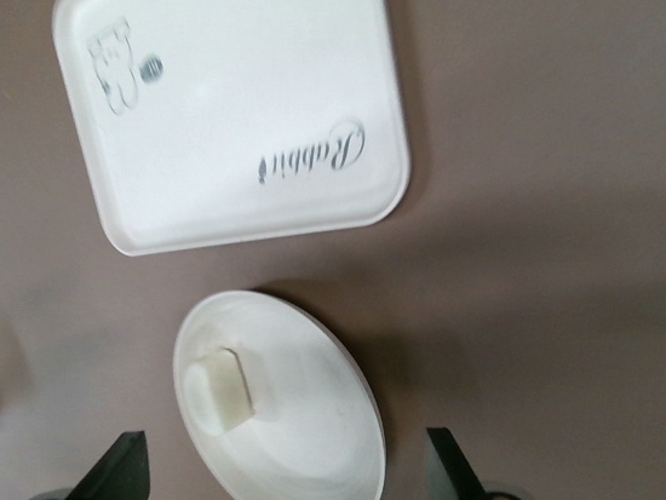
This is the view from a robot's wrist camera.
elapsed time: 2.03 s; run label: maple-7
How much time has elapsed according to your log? The elapsed time is 2.03 s.
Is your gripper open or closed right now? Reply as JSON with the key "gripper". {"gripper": "open"}
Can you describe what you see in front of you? I see a plain brownish surface with a white, rounded-corner tray that has a line drawing and some lettering on it. There is also a white oval dish with a small pale piece in it. The dark tips of my gripper show at the bottom edge of the view.
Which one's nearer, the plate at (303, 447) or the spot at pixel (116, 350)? the plate at (303, 447)
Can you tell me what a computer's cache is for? A cache keeps recently or often used data close at hand so that it can be fetched faster.
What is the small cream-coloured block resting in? The white oval dish
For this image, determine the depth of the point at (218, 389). 35.3 cm
